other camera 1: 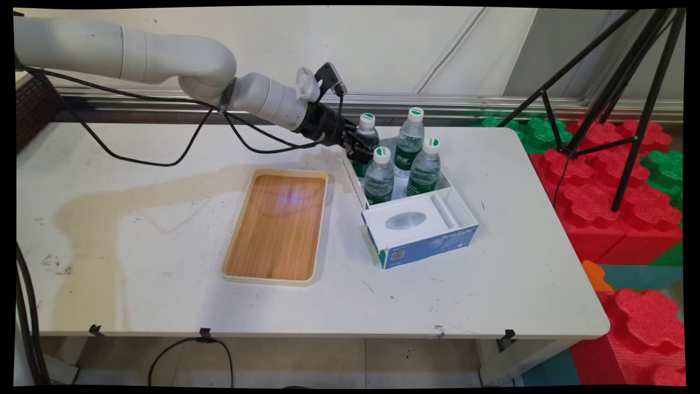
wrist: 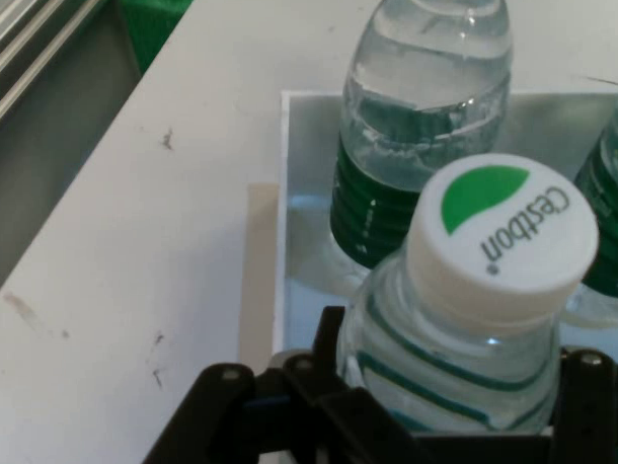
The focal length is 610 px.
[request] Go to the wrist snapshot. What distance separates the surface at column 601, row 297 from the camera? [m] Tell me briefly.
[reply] Looks like 0.287 metres.
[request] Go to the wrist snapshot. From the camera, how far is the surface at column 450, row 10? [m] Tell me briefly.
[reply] About 0.192 metres.
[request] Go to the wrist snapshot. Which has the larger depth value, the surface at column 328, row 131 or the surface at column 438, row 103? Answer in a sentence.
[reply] The surface at column 328, row 131, it's more distant.
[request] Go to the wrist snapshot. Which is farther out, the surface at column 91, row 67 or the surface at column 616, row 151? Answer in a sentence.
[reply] The surface at column 91, row 67 is the farther one.
